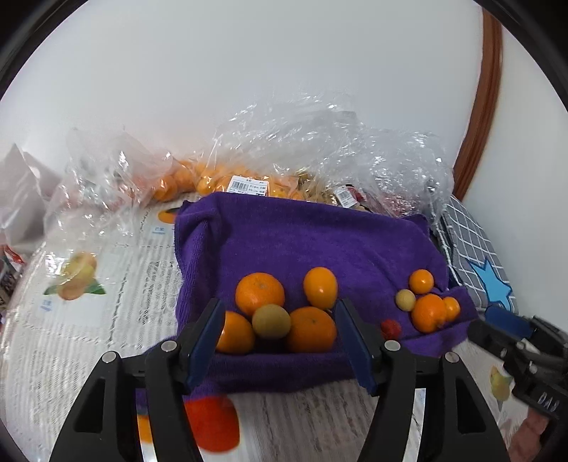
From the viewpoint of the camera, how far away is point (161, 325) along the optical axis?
15.6cm

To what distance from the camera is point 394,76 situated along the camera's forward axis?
0.322 meters

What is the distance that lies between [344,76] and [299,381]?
0.477 m

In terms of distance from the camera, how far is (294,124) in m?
0.334

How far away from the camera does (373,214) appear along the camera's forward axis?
1.022 feet

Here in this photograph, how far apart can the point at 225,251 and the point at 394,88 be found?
0.486 meters

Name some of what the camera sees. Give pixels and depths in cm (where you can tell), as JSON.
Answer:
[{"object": "yellow-orange citrus", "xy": [320, 287], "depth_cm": 19.0}, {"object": "small red fruit", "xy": [391, 329], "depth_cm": 17.4}, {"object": "purple towel", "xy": [302, 242], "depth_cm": 27.5}, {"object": "table cover", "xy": [88, 302]}, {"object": "pale yellow-green fruit", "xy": [272, 321], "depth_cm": 14.8}]

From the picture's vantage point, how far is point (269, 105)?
0.298 meters

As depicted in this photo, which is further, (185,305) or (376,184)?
(376,184)

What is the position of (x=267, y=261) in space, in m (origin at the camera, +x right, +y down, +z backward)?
(-0.014, 0.017, -0.235)

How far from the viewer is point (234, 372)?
0.380 feet

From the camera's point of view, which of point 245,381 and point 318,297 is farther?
point 318,297

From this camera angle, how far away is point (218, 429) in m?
0.105

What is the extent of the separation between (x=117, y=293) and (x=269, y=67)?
404 millimetres

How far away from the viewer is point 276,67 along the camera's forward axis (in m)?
0.291

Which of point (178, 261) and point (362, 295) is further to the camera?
point (362, 295)

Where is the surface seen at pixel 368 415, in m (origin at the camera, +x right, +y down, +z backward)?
(0.072, 0.138, -0.128)

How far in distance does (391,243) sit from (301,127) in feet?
0.809
